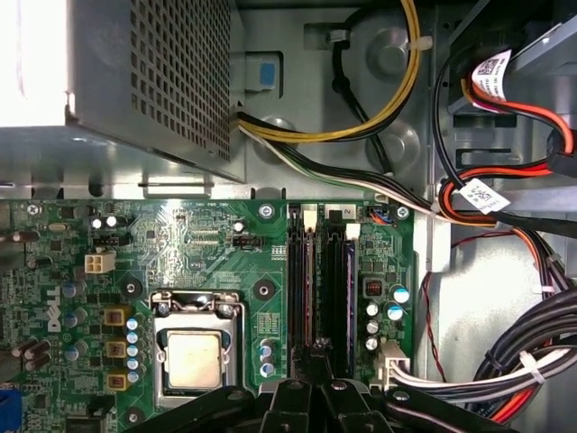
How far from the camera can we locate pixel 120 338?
0.20 meters

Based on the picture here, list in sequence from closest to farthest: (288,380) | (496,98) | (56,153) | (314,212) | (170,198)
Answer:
(56,153) < (288,380) < (496,98) < (314,212) < (170,198)

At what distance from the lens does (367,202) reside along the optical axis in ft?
0.63

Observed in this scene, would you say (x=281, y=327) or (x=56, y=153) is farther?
(x=281, y=327)

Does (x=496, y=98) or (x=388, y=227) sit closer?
(x=496, y=98)

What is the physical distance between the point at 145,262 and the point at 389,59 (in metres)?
0.18

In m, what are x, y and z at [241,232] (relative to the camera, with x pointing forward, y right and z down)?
(0.195, -0.025, 0.006)

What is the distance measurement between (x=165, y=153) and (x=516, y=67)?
12.4 cm

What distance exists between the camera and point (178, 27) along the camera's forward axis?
0.10 meters

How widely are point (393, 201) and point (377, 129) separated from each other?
0.04 metres

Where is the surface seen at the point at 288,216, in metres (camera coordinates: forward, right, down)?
(0.192, 0.001, -0.002)

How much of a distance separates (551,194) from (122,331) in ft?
0.68

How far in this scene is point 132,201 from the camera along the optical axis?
0.20m

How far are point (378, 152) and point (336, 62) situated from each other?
0.179 feet

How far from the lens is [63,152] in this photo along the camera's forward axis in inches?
3.24

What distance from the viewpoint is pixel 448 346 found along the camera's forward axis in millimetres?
204

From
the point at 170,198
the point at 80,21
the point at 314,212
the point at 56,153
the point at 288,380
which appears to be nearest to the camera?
the point at 80,21

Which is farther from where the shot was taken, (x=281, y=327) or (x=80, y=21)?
(x=281, y=327)

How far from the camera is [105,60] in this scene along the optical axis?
0.202ft

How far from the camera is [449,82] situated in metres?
0.18

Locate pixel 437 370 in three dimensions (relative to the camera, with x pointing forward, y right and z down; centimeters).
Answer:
(20.1, 8.5, 8.4)

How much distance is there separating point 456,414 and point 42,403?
226 millimetres

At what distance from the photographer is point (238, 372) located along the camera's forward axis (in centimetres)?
19.4
